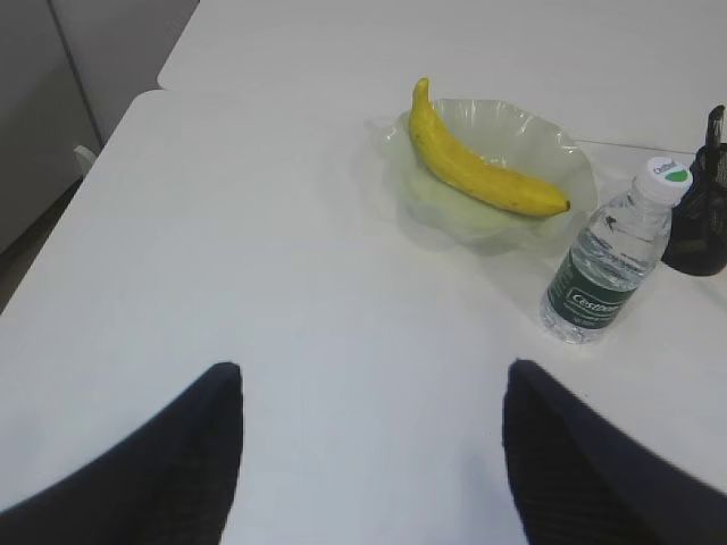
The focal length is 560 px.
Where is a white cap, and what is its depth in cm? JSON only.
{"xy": [662, 182], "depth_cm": 36.9}
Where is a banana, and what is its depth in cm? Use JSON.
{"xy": [503, 187], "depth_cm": 57.3}
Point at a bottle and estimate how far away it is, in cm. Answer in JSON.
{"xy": [619, 246], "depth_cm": 40.9}
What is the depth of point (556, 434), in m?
0.093
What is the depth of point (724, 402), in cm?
46.7
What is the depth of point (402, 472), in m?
0.408
